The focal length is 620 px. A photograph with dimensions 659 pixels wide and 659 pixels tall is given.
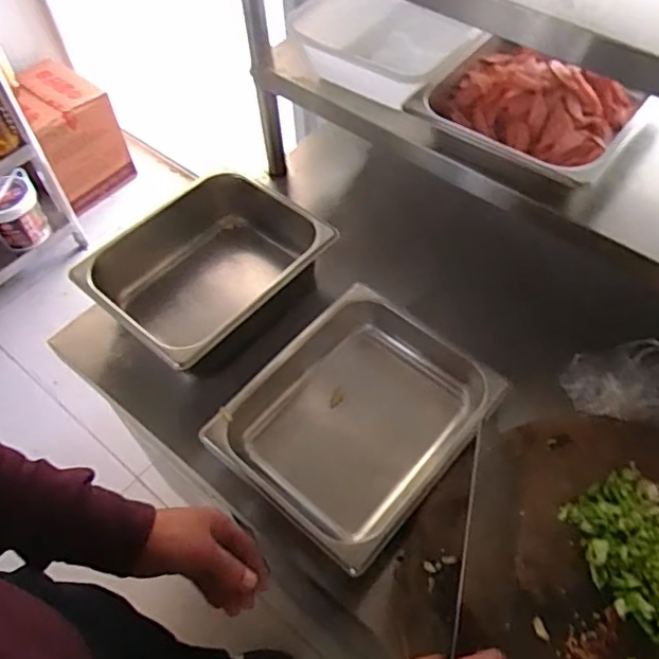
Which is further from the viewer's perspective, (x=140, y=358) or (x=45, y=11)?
(x=45, y=11)

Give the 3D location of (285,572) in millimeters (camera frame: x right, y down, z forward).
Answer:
(-98, 541, 1384)

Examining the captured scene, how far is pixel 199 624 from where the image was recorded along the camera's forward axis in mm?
1319

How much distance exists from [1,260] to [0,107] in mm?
457

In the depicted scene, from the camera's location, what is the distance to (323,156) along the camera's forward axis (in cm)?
115.2

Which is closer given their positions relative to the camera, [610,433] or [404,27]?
[610,433]

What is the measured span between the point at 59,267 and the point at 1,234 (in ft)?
0.678

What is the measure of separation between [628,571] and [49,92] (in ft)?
6.756

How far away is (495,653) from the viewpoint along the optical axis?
1.846 feet

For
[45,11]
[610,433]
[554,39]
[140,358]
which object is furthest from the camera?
[45,11]

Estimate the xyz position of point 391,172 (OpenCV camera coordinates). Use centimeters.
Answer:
(11.3, -28.6, 113.3)

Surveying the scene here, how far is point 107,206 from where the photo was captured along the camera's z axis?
7.629 feet

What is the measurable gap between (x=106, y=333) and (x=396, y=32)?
2.214ft

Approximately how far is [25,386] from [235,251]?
3.647 ft

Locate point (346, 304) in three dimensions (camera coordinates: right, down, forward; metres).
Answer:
(0.025, -0.036, 0.895)

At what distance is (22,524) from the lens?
537mm

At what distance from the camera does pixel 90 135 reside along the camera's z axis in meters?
1.987

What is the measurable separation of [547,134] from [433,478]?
448mm

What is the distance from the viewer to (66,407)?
5.969 ft

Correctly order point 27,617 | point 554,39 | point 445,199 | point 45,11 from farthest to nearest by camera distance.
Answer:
point 45,11
point 445,199
point 554,39
point 27,617

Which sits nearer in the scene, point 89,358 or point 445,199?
point 89,358

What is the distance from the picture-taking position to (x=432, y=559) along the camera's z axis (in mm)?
696

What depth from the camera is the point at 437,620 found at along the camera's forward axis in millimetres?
657
